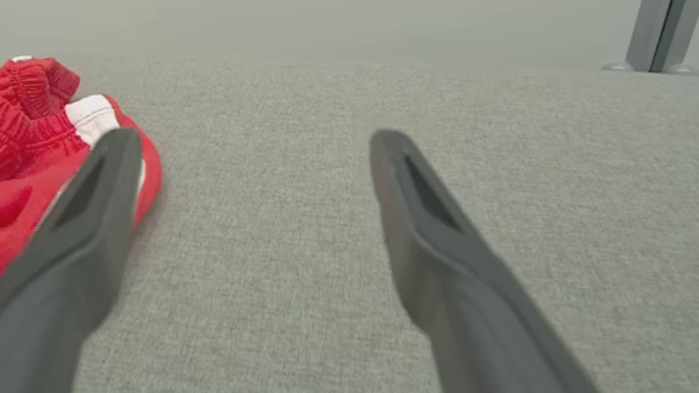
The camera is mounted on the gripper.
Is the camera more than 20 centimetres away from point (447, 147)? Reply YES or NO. YES
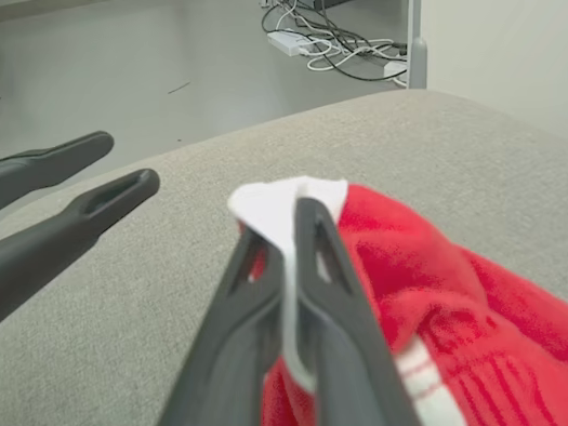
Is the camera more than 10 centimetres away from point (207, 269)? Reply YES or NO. YES
